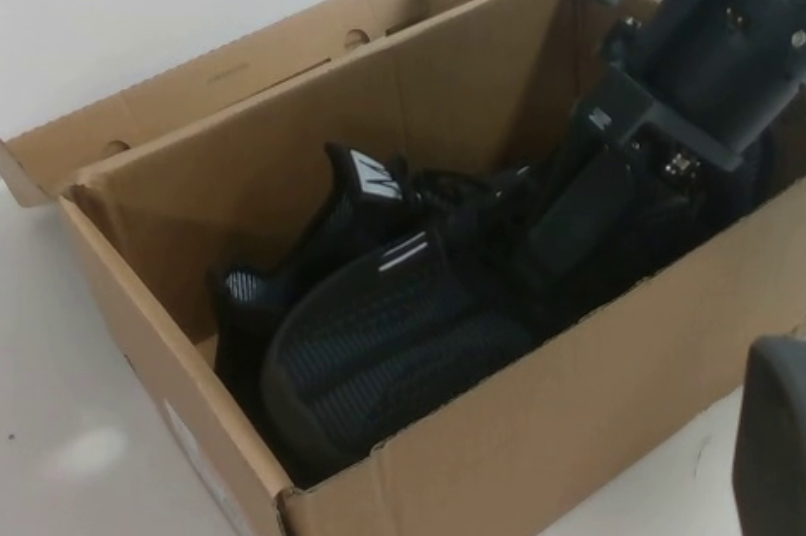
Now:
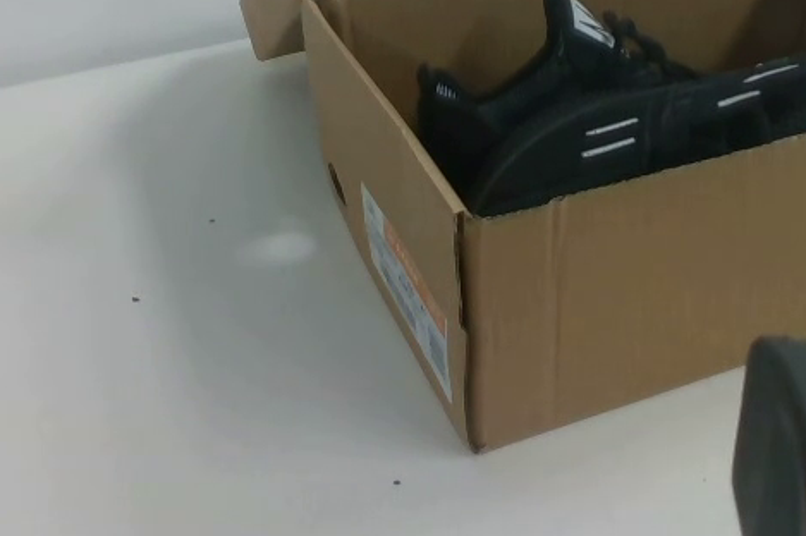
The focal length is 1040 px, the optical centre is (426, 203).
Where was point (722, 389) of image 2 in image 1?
[573, 530]
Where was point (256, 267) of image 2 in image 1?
[66, 484]
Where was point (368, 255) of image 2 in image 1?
[187, 454]
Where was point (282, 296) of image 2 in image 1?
[101, 517]
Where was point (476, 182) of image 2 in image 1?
[289, 385]
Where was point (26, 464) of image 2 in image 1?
out of view
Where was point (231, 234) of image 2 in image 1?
[29, 446]
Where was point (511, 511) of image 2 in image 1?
out of view
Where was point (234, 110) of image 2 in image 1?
[6, 276]
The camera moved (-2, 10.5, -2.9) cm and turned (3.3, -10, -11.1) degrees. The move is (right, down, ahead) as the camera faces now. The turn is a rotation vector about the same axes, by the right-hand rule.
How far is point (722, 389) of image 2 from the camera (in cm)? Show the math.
Same point in image 1: (573, 530)
Lens distortion: small
Without the rotation = (573, 530) rotated by (-3.3, 10, 11.1) degrees = (692, 652)
Parallax in y = 652 - 389 = 263 px
Pixels from centre = 652 - 203 = 449 px
Depth = (focal length × move down - pixels from centre × move ahead) / parallax = (1040 × 10.5 - 449 × (-2.9)) / 263 = (10920 - (-1302.1)) / 263 = 12222.1 / 263 = 46.5 cm
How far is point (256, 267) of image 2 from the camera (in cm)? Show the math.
Same point in image 1: (66, 484)
Lens distortion: small
Without the rotation = (66, 484) rotated by (-3.3, 10, 11.1) degrees = (204, 478)
Parallax in y = 478 - 267 = 211 px
Pixels from centre = 478 - 203 = 275 px
Depth = (focal length × move down - pixels from centre × move ahead) / parallax = (1040 × 10.5 - 275 × (-2.9)) / 211 = (10920 - (-797.5)) / 211 = 11717.5 / 211 = 55.5 cm
